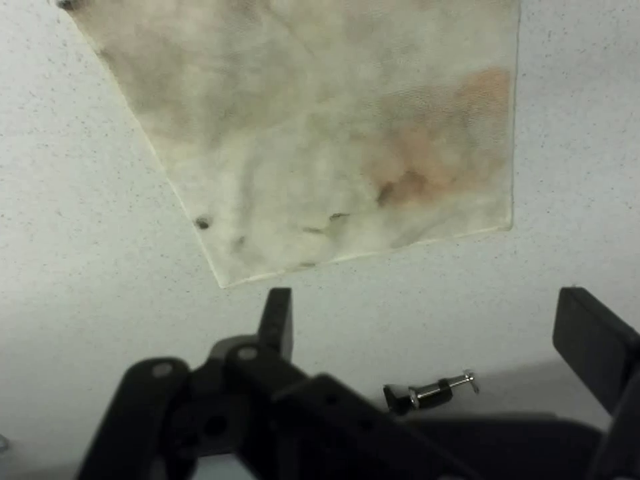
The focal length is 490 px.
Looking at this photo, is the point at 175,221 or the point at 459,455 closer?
the point at 459,455

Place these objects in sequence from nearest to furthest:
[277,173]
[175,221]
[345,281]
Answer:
[277,173]
[175,221]
[345,281]

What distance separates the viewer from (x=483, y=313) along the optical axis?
1.815ft

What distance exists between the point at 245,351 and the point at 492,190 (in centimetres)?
37.2

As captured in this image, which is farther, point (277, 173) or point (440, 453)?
point (277, 173)

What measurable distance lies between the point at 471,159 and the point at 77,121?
1.047 ft

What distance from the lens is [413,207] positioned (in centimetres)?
44.7

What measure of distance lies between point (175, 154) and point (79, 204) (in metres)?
0.105

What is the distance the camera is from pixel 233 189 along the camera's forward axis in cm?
42.7

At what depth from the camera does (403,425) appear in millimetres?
84

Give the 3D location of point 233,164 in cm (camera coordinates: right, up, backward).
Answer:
(-7.3, 6.3, -41.0)

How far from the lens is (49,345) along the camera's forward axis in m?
0.561

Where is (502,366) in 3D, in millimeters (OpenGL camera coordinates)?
(234, -162, -624)

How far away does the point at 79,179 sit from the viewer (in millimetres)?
416

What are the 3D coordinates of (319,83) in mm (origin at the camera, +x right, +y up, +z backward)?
(-1, 117, -366)

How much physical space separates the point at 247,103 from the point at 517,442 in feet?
1.090

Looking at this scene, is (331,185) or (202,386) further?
(331,185)

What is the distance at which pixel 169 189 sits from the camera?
424 mm

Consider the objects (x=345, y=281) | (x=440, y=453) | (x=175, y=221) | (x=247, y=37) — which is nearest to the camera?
(x=440, y=453)

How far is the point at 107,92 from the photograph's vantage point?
366mm

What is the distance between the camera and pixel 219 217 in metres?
0.446

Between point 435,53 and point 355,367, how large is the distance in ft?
1.283

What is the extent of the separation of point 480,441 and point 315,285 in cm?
42.1
